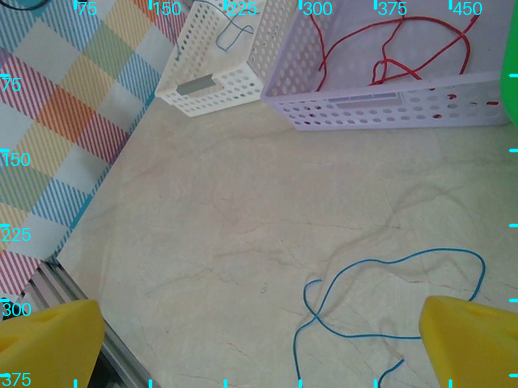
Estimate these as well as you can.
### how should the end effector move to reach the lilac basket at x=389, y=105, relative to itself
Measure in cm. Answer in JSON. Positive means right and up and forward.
{"right_cm": 13.2, "up_cm": 1.3, "forward_cm": 25.8}

